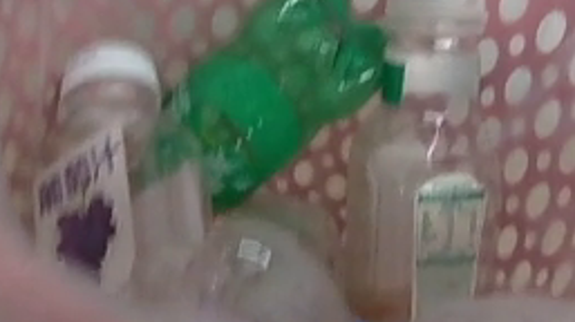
1. If y counts upward from the bottom of the image, does max(y of the white-capped bottle at 423,204, y of the green bottle at 300,70) equal the y of the white-capped bottle at 423,204?
No.
2. In standard pixel coordinates, does the green bottle at 300,70 have a smaller x-coordinate than the white-capped bottle at 423,204?
Yes.
3. Putting the white-capped bottle at 423,204 and the green bottle at 300,70 in a lunchbox without changing their sideways order in the image, on which side does the white-capped bottle at 423,204 end up: right or left?
Right.
